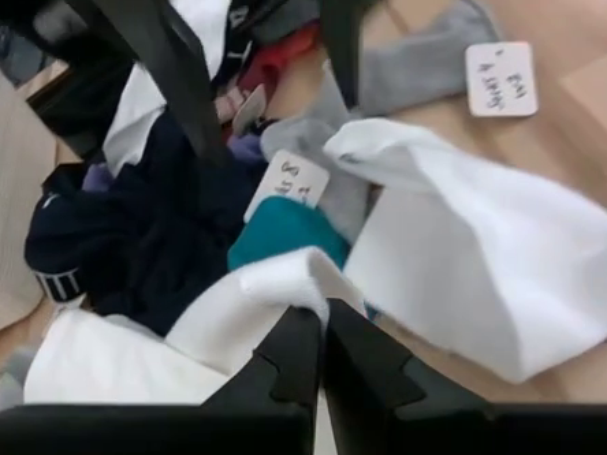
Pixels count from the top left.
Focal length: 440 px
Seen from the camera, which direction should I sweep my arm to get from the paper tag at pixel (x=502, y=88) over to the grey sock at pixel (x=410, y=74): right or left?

Left.

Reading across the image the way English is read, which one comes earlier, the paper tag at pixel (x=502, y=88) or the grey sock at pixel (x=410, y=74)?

The grey sock.

